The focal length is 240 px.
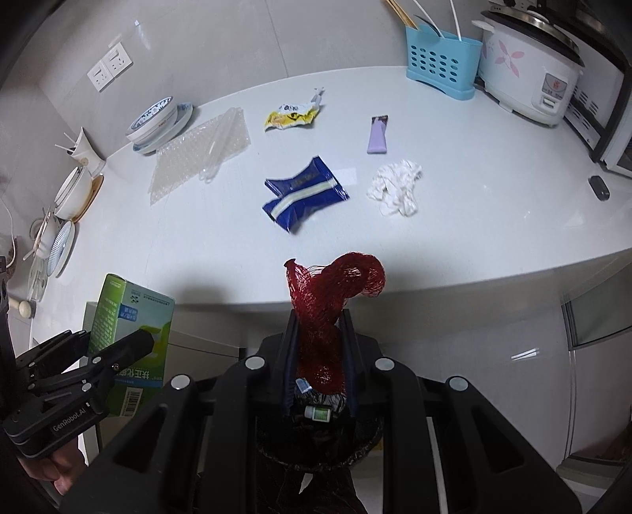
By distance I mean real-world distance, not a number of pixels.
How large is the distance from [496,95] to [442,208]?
366mm

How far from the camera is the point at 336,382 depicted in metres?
0.110

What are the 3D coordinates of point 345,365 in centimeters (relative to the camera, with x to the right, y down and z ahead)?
(0.9, 4.0, 8.4)

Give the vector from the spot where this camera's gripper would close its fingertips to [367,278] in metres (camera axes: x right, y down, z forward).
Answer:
(0.020, -0.027, -0.014)

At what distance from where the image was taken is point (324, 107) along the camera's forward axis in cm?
38.6

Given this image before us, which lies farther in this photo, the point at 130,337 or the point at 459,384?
the point at 130,337

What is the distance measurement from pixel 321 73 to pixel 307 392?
0.810m

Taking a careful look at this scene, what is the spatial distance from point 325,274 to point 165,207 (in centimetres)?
36.6

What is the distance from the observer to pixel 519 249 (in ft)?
0.710

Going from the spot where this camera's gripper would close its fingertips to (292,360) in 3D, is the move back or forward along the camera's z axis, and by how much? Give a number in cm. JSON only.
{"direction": "back", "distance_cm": 4.5}

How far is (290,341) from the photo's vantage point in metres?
0.091

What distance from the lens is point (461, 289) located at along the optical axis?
22.4 cm

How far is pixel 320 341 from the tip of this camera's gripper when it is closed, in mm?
20

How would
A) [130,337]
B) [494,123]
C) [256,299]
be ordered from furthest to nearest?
[494,123] → [256,299] → [130,337]

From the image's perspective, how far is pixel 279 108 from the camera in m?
0.392

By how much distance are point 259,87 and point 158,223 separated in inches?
16.46

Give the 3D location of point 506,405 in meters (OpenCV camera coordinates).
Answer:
(0.848, 0.679, 0.725)

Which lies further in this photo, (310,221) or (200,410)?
(310,221)

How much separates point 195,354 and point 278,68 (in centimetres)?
86.5

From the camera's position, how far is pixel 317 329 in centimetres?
11.1

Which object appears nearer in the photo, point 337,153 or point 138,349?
point 138,349

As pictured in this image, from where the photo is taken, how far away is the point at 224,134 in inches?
15.67

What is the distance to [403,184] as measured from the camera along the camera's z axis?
256mm

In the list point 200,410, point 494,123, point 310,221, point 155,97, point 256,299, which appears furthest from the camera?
point 155,97

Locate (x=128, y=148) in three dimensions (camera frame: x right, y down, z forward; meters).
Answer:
(-0.635, -0.356, 0.545)

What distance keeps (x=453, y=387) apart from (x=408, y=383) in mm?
15

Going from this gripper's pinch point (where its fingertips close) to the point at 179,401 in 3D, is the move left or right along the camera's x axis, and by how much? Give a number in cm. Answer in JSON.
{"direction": "left", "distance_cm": 4.3}
